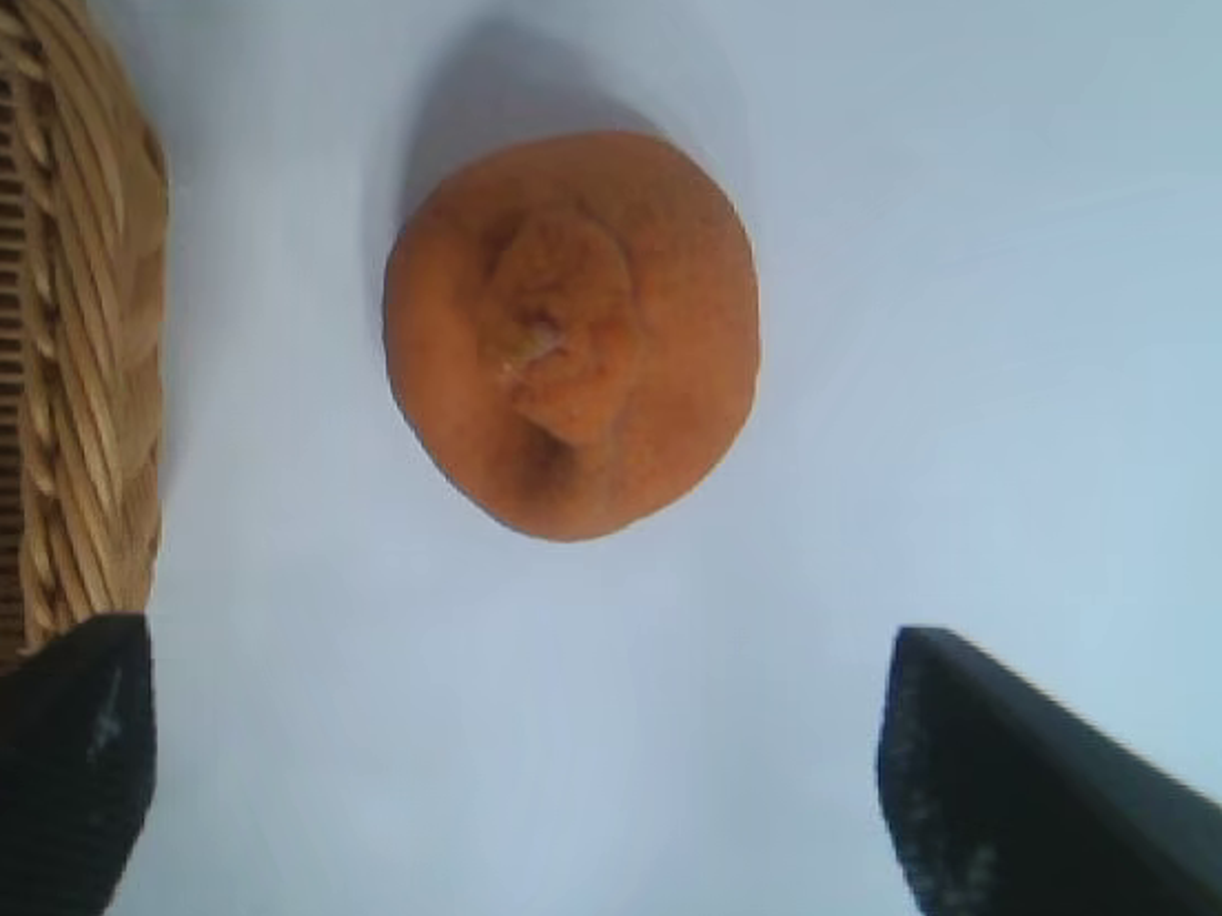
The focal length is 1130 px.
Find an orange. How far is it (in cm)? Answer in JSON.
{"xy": [573, 333], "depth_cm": 19.2}
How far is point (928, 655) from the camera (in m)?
0.111
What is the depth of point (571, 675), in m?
0.289
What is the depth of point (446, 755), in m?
0.296
